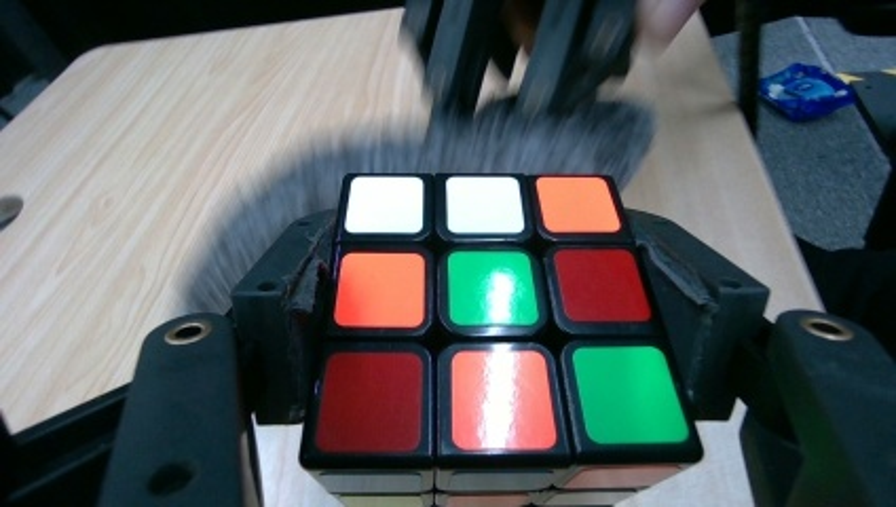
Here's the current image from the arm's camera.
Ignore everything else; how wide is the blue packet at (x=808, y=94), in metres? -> Approx. 0.16 m
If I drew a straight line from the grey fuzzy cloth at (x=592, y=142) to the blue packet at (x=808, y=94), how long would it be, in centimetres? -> Approx. 134 cm
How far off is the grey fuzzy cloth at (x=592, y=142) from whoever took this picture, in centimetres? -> Approx. 13 cm
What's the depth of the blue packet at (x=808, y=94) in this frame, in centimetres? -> Approx. 112 cm
